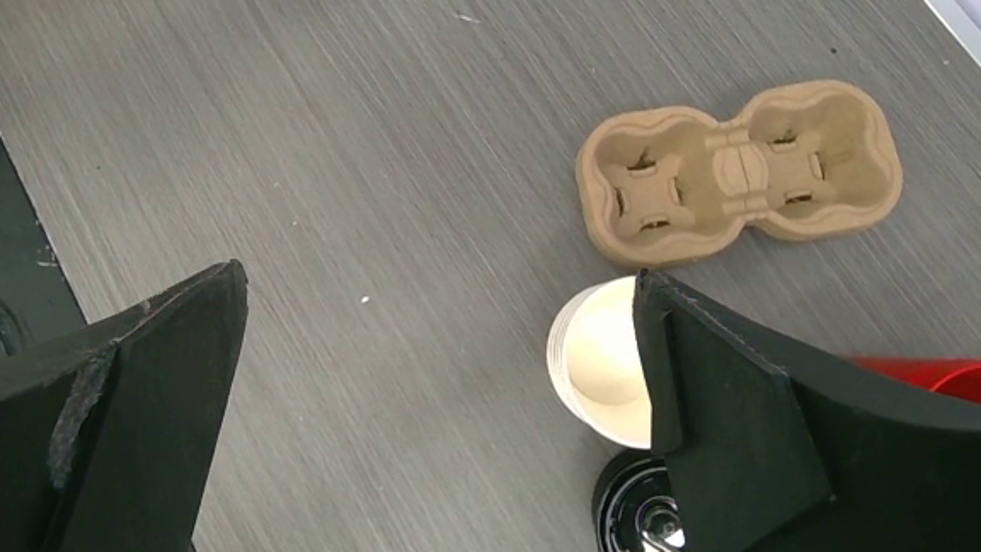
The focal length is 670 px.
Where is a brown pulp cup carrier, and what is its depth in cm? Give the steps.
Location: (804, 166)
Opposite edges: (582, 199), (894, 146)
Size in pixels = sqrt((894 - 582)^2 + (199 - 146)^2) = 316 px
Physical size ≈ 21.7 cm
Distance from the camera = focal length * physical size / size in pixels = 670 * 21.7 / 316 = 46.0 cm
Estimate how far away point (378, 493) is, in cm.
47.2
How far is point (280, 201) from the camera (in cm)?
51.8
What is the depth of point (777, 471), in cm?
8.4
